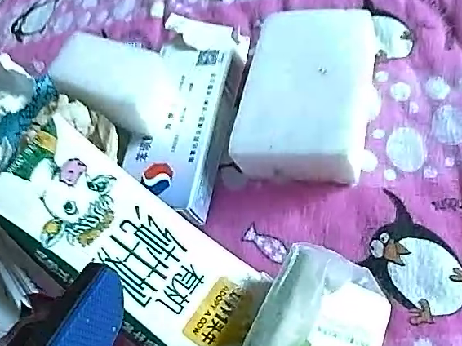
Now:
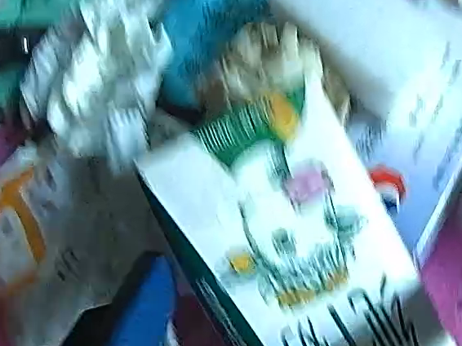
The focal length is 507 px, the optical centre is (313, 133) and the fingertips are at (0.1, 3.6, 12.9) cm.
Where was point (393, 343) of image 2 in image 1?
[161, 246]
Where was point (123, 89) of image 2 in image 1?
out of view
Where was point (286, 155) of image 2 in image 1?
[55, 161]
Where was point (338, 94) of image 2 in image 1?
[107, 128]
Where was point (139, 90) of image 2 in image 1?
out of view
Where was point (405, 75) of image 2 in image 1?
[138, 92]
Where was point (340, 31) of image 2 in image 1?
[88, 80]
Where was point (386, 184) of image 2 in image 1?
[159, 174]
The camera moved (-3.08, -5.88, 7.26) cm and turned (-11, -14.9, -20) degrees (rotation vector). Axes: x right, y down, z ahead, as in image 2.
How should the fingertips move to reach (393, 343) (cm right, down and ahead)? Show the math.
Match in image 1: (161, 246)
Lens distortion: large, but it mostly cancels out here
With the camera's turn undone = (161, 246) rotated by (11, 14.9, 20) degrees = (285, 113)
Disparity in y = 113 - 343 = -230 px
Pixels from centre = 113 - 133 = -20 px
Depth = (focal length * move down - pixels from centre * move ahead) / disparity = (507 * (-5.88) - (-20) * 7.26) / (-230) = (-2981.16 - (-145.2)) / (-230) = -2835.96 / (-230) = 12.3 cm
Right of the camera ~ 2.1 cm
Down from the camera ~ 5.5 cm
From the fingertips = (right, down, depth) - fingertips = (2.1, 5.5, 12.3) - (0.1, 3.6, 12.9) = (2.0, 1.9, -0.6) cm
If I closed now, would that point be between the fingertips? maybe
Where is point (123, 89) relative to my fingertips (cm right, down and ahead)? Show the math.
Match in image 1: out of view, so can't triangulate
Depth ~ 18.2 cm
Right of the camera ~ -7.2 cm
Down from the camera ~ -1.7 cm
From the fingertips = (right, down, depth) - fingertips = (-7.2, -1.7, 18.2) - (0.1, 3.6, 12.9) = (-7.3, -5.3, 5.3) cm
If I closed now, would that point be between the fingertips? no
